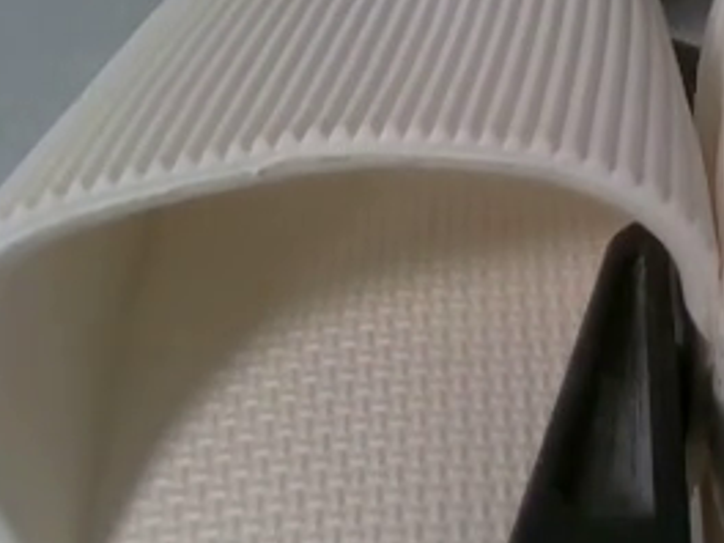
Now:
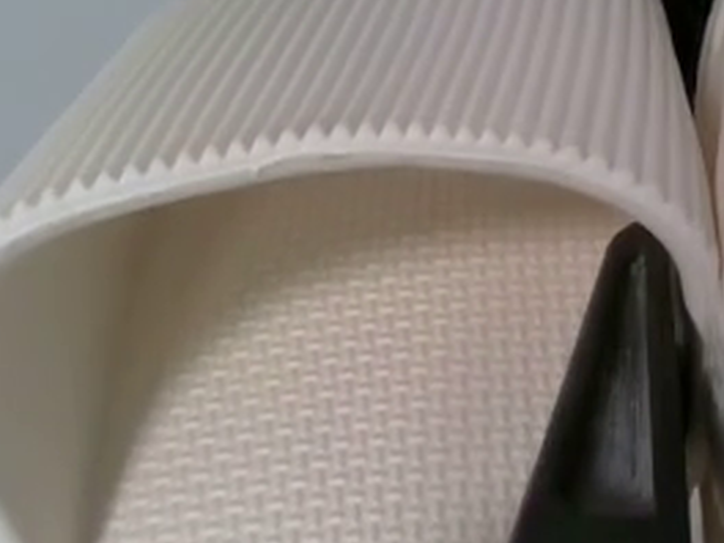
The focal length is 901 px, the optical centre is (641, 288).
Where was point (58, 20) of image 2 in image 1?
out of view
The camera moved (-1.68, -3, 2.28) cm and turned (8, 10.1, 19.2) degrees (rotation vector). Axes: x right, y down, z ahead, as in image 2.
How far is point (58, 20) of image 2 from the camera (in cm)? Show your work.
In image 1: out of view, so can't triangulate
Depth by eye: about 27.6 cm
